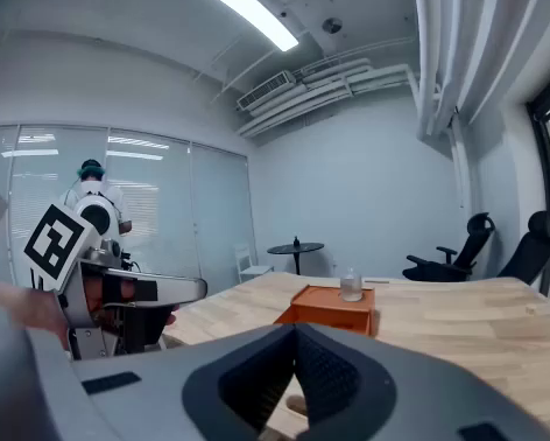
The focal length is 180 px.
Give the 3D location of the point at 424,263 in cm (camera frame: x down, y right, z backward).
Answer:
(34.5, 127.6, -117.1)

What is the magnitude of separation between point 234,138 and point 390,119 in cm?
245.6

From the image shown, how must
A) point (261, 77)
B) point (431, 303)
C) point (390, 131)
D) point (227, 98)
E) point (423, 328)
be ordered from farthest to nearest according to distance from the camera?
point (227, 98) → point (261, 77) → point (390, 131) → point (431, 303) → point (423, 328)

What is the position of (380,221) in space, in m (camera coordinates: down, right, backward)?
(-0.011, 1.367, -2.059)

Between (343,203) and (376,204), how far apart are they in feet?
1.531

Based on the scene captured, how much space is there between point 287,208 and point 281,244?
0.630 m

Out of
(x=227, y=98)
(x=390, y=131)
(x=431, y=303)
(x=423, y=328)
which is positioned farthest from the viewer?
(x=227, y=98)

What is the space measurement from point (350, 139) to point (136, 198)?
2.841 m

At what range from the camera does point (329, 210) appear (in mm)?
2495

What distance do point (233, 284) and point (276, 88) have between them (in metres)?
2.945

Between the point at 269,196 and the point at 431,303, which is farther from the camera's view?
the point at 269,196

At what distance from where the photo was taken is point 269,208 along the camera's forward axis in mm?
3131

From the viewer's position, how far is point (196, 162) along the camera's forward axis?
2.456 metres

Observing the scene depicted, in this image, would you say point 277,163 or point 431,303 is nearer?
point 431,303

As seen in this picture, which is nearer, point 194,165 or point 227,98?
point 194,165

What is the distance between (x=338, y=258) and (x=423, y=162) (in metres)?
1.731

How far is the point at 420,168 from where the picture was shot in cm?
172.3

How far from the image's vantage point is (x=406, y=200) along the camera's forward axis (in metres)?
1.852

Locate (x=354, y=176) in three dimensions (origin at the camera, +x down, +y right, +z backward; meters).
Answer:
(-0.617, 1.081, -2.252)

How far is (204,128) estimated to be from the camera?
2544mm

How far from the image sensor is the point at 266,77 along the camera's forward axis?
237.7 centimetres

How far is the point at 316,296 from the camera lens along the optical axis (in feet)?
1.740

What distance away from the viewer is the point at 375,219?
82.68 inches
